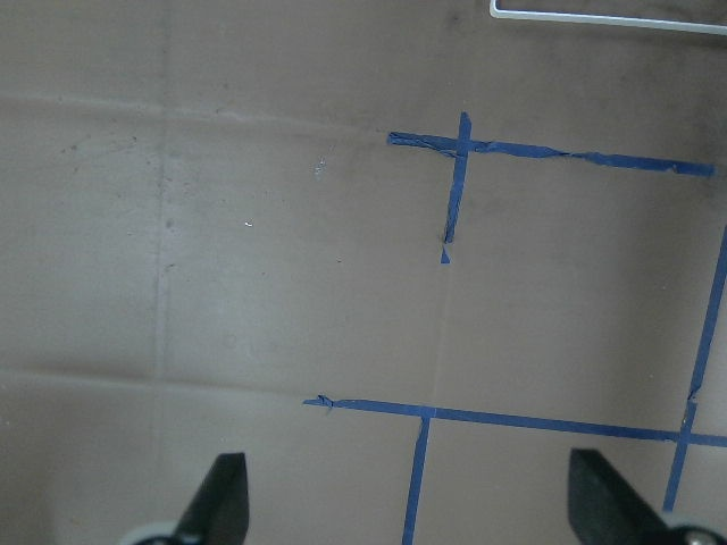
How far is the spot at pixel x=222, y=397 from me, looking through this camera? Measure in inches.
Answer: 19.1 inches
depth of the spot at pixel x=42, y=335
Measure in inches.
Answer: 18.8 inches
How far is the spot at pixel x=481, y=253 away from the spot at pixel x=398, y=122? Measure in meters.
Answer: 0.133 meters
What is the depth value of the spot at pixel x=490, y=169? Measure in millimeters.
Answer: 447 millimeters
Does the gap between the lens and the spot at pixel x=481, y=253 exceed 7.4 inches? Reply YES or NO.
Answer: YES
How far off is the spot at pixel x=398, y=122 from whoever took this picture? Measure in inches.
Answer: 17.4 inches
